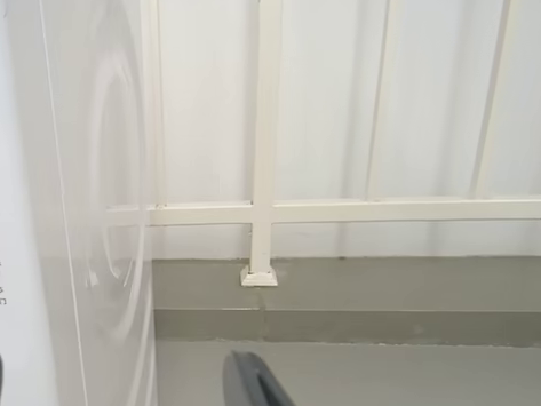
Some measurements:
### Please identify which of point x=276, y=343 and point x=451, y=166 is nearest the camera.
Between point x=276, y=343 and point x=451, y=166, the lens is nearest to point x=276, y=343.

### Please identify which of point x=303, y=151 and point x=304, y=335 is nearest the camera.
Between point x=303, y=151 and point x=304, y=335, the lens is nearest to point x=304, y=335.

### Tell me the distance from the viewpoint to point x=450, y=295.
Measured from the camera, point x=450, y=295 is 123.4 cm away.

